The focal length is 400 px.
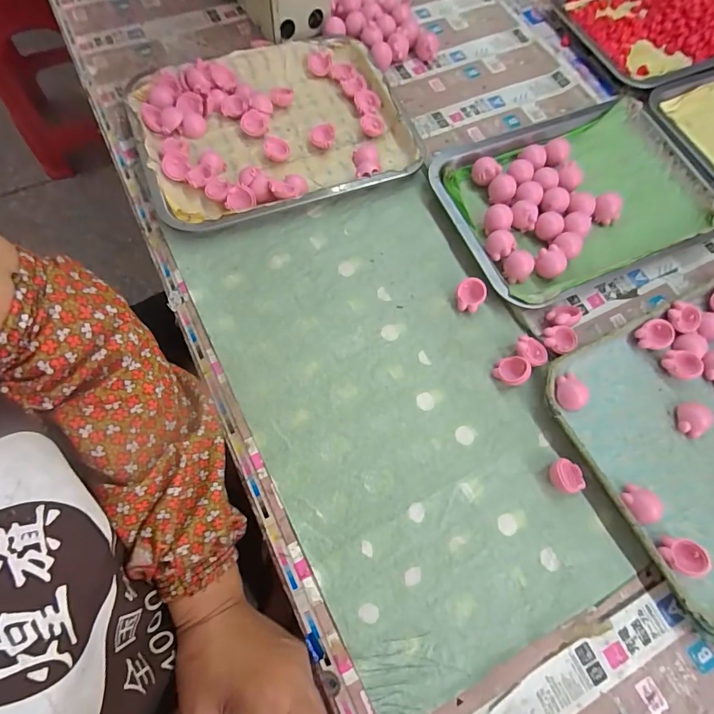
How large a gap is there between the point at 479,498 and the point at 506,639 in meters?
0.106

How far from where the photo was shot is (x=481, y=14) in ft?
1.976

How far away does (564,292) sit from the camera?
415 mm

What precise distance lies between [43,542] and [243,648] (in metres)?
0.152

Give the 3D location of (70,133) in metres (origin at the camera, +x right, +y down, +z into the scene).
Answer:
(-0.906, -0.701, 1.288)

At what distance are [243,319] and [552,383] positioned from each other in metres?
0.299

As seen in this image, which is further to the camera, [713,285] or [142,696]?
[713,285]

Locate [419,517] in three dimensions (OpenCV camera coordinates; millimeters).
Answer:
(53, 137, 341)

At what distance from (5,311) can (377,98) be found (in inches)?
18.15

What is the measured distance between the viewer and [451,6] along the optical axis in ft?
1.986

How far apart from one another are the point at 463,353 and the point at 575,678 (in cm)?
27.8

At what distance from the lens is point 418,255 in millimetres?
443

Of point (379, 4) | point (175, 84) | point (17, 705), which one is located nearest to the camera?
point (17, 705)

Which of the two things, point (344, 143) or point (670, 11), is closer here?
point (344, 143)

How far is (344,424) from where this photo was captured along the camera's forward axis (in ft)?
1.205

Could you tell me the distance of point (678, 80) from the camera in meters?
0.544

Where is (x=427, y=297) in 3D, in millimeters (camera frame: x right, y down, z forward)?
(73, -61, 424)

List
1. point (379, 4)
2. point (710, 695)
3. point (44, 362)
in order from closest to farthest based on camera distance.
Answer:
point (44, 362), point (710, 695), point (379, 4)

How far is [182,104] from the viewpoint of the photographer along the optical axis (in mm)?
475

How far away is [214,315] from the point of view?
39.9cm

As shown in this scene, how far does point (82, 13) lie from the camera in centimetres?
55.0

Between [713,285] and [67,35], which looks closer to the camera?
[713,285]

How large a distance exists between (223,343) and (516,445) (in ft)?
0.959
